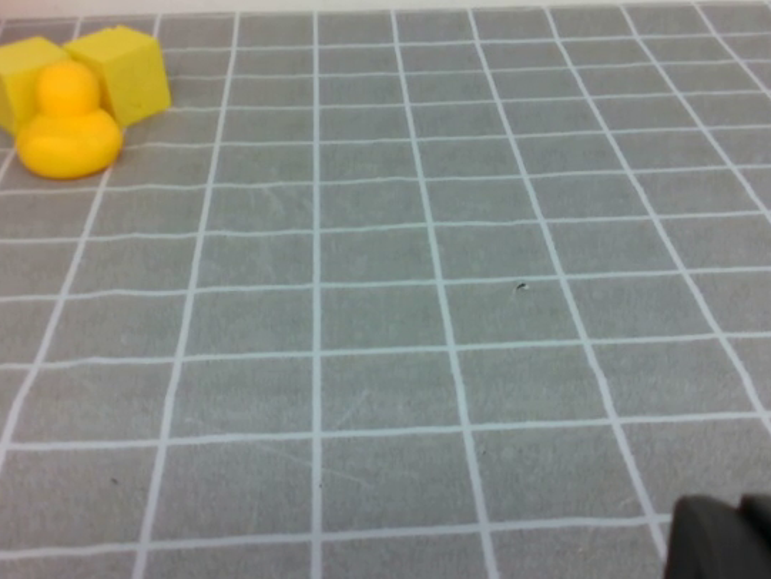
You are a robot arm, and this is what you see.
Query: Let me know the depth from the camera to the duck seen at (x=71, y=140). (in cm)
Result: In camera coordinates, the duck seen at (x=71, y=140) has a depth of 40 cm.
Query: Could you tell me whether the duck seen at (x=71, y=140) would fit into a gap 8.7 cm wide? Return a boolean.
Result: true
